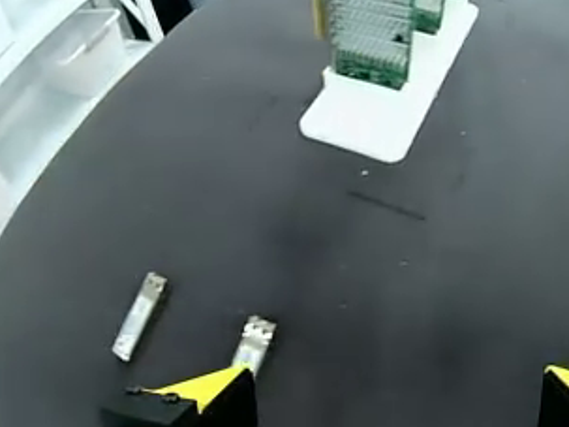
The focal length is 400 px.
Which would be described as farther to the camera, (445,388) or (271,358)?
(271,358)

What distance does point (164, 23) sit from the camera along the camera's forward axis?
5.307 ft

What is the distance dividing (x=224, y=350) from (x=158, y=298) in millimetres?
54

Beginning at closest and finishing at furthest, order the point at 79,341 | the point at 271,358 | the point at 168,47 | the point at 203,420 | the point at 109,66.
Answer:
the point at 203,420
the point at 271,358
the point at 79,341
the point at 168,47
the point at 109,66

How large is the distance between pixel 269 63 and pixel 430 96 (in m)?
0.147

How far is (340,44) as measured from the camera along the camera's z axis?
24.1cm

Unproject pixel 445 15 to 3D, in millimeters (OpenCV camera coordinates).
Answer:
(147, -199, 334)

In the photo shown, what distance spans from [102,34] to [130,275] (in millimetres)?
1401

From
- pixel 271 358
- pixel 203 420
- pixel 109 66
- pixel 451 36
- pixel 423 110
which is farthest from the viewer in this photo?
pixel 109 66

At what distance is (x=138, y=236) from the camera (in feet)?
0.887

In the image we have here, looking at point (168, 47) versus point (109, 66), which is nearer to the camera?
point (168, 47)

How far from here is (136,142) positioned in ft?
1.055

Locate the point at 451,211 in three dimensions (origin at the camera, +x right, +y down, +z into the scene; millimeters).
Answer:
(103, -2, 230)

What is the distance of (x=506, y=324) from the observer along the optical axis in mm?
187

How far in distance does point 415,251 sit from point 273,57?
0.223 metres

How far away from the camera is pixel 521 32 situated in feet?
1.026

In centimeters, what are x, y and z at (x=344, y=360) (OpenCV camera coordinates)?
(2.9, 7.8, 19.9)

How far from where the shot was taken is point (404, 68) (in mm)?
230

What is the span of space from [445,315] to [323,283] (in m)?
0.072

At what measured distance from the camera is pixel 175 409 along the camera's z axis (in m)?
0.077

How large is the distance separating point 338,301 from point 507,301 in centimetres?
9.7

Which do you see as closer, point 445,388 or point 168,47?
point 445,388

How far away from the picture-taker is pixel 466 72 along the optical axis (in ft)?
0.958
